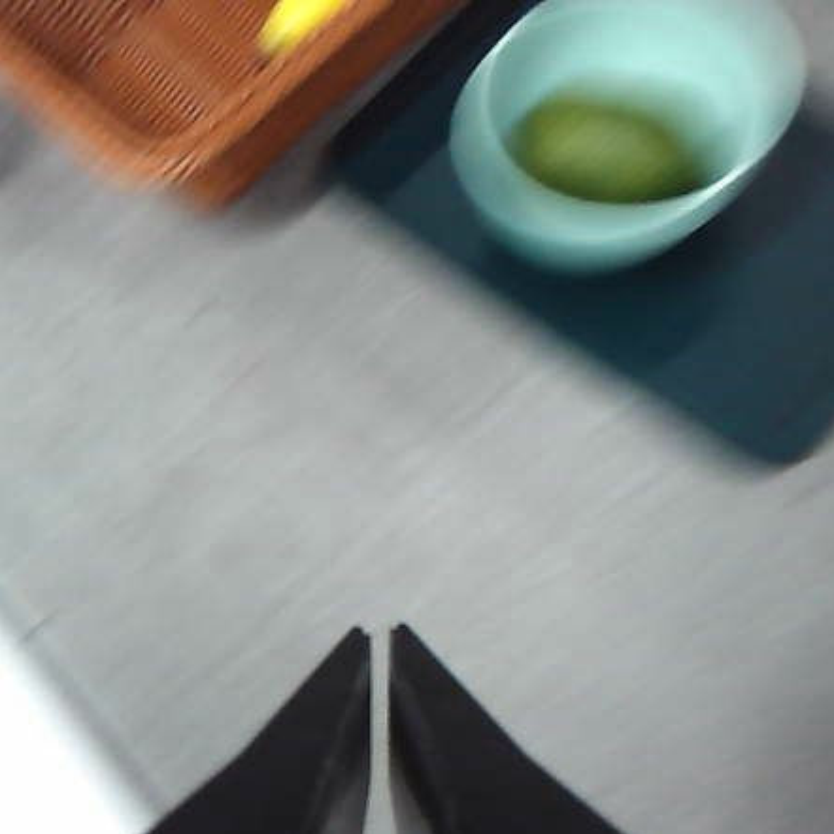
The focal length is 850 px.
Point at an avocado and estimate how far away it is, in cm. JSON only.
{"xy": [604, 150], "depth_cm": 33.9}
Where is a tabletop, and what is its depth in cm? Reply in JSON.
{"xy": [325, 455], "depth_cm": 36.8}
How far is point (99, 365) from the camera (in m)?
0.412
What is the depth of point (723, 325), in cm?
35.5
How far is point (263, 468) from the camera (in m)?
0.371
